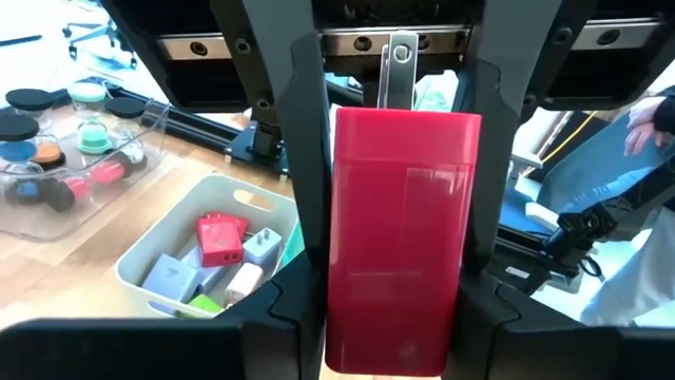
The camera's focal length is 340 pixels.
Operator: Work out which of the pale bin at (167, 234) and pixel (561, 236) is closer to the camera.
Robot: Should be the pale bin at (167, 234).
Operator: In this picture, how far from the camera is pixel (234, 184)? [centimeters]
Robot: 46.6 centimeters, roughly.
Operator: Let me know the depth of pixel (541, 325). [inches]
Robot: Depth: 2.2 inches.
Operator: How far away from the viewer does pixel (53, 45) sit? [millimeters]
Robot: About 2436 millimeters.
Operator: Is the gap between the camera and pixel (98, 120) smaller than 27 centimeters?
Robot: No
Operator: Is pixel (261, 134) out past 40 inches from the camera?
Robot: No
